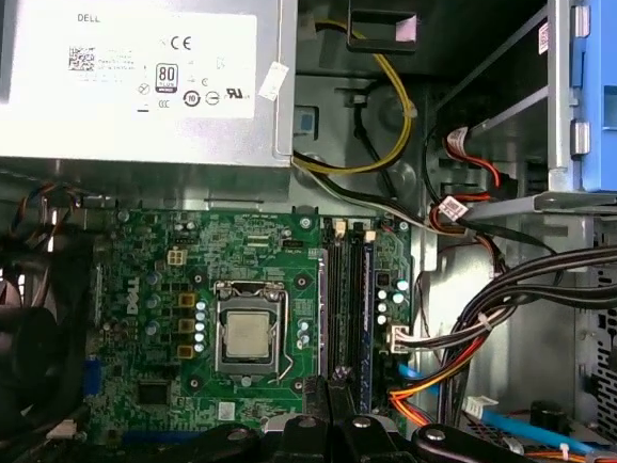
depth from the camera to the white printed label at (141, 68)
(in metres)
Somewhere near 0.167 m.

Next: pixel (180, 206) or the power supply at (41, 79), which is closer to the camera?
The power supply at (41, 79), I think.

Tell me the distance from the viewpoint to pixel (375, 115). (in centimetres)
The depth is 32.9 cm.

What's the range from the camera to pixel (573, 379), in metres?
Depth: 0.340 m.

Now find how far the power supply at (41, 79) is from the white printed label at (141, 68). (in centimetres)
~4.0 cm

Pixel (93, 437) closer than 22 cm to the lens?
no

